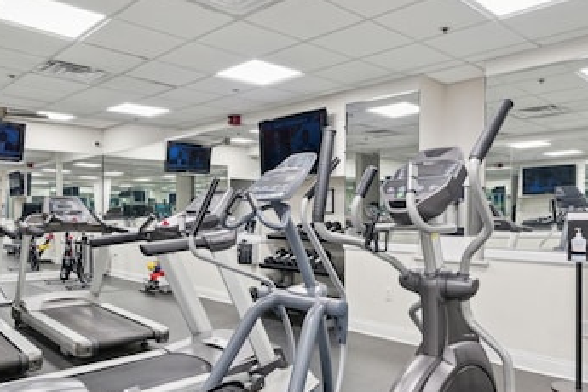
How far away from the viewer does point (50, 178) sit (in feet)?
34.4

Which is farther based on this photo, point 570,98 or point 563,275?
point 570,98

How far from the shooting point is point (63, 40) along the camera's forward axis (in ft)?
14.5

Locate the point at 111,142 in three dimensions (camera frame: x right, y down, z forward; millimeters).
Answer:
(-3434, -1008, 9486)

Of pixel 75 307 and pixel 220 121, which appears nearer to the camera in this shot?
pixel 75 307

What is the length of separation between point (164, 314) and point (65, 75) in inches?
118

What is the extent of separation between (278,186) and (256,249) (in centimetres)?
430

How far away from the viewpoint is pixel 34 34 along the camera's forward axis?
14.2 feet

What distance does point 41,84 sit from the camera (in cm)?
600

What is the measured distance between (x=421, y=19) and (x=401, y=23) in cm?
16

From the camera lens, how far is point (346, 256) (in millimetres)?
5391

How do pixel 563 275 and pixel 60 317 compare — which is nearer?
pixel 563 275

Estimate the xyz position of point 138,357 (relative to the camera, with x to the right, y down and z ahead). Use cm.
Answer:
(-118, 124, 378)

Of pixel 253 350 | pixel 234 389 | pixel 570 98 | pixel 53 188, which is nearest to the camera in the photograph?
pixel 234 389

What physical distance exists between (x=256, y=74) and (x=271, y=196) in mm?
3126

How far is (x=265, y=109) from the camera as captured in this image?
691 cm

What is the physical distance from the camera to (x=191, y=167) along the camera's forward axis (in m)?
8.37

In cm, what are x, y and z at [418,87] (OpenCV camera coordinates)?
(131, -113, 507)

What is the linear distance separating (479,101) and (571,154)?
1081 mm

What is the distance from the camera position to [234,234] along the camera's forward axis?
2.84m

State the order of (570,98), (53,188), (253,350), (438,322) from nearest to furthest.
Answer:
(438,322) < (253,350) < (570,98) < (53,188)

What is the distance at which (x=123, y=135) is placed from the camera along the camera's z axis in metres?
9.19

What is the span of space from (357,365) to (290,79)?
120 inches
